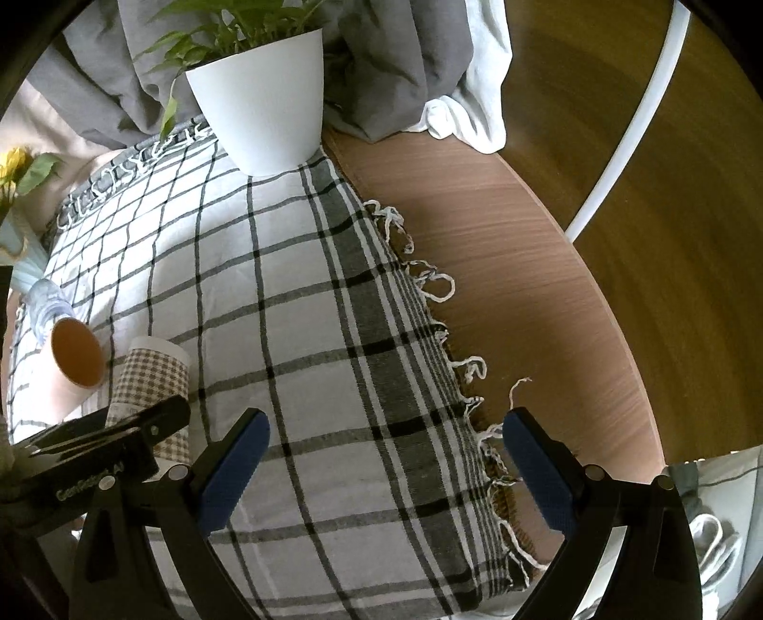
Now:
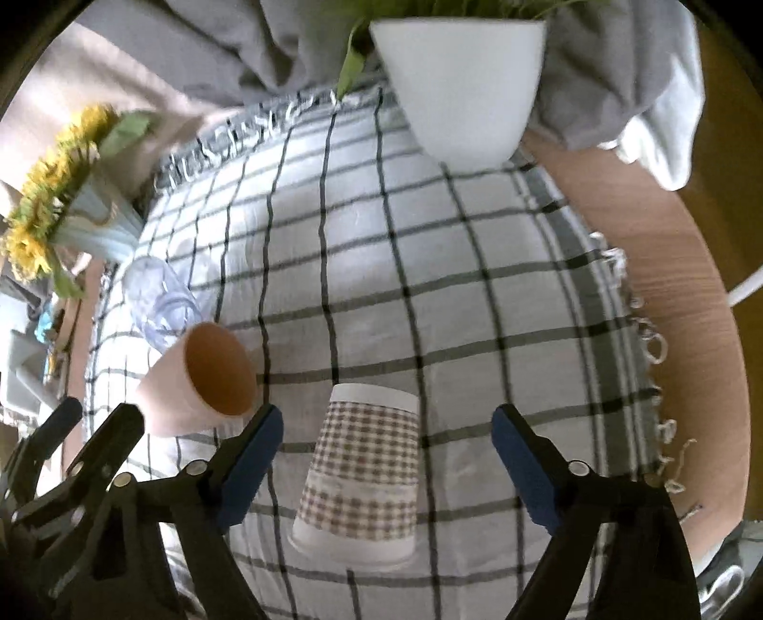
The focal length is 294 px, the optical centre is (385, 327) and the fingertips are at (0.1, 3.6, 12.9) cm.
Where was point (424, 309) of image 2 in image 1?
[209, 289]
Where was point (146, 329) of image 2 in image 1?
[38, 334]
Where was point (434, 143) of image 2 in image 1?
[242, 159]
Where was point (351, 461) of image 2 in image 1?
[132, 390]
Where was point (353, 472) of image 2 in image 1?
[133, 398]
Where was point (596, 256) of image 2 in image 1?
[359, 216]
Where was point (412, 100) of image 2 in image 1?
[219, 126]
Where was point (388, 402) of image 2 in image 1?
[161, 349]
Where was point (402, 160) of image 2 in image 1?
[221, 178]
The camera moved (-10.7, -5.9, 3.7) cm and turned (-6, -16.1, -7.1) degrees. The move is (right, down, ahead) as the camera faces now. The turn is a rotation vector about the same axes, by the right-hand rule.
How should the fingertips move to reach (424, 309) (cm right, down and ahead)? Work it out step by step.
In image 1: (209, 289)
Lens distortion: too large to triangulate
Depth ≈ 20.7 cm
Right of the camera = (x - centre x) * depth / focal length = (424 - 385) * 20.7 / 294 = 2.7 cm
Down from the camera = (y - centre y) * depth / focal length = (309 - 327) * 20.7 / 294 = -1.3 cm
Offset = (right, down, depth) - fingertips = (2.7, -1.3, 20.7) - (0.1, 3.6, 12.9) = (2.6, -4.9, 7.8) cm
Would closing now pinch that exact spot? no
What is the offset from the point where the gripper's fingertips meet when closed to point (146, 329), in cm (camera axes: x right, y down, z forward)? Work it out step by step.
In image 1: (38, 334)
Lens distortion: too large to triangulate
Depth ≈ 20.2 cm
Right of the camera ≈ -21.8 cm
Down from the camera ≈ 0.2 cm
Offset = (right, down, depth) - fingertips = (-21.8, 0.2, 20.2) - (0.1, 3.6, 12.9) = (-21.9, -3.4, 7.3) cm
Would closing now pinch that exact spot? no
